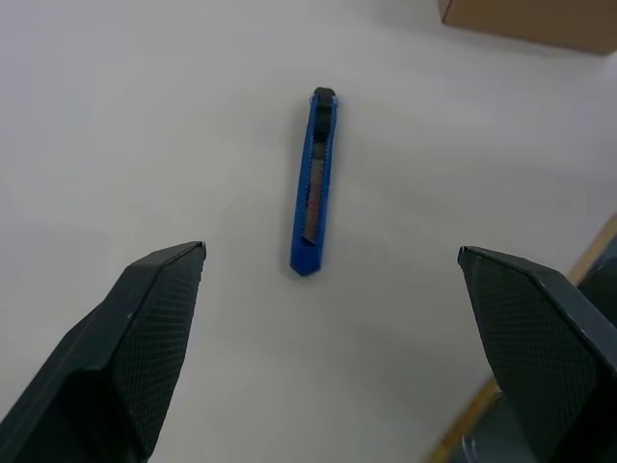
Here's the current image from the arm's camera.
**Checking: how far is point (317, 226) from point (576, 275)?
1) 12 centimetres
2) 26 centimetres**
1

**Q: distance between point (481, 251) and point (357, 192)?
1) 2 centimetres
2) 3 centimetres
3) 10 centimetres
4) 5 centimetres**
3

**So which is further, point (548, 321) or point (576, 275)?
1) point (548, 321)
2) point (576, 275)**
2

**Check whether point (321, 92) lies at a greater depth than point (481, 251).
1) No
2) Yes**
2

